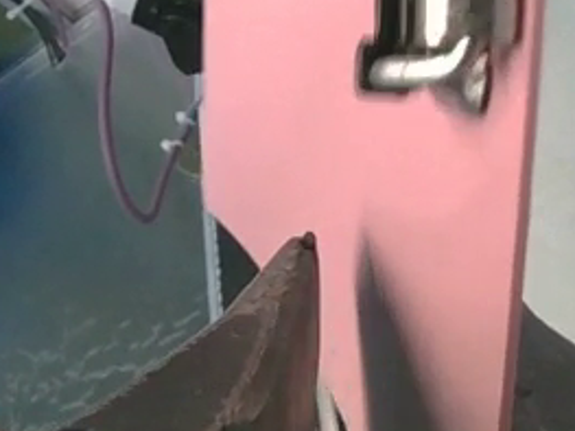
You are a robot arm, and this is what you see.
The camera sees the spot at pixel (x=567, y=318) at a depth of 19 inches.
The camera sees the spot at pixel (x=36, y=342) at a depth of 30 inches.
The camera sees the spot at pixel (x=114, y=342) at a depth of 27 inches.
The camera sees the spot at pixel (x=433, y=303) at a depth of 4 inches.
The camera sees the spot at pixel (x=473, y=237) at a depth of 4 inches.
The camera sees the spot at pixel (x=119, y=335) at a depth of 27 inches.
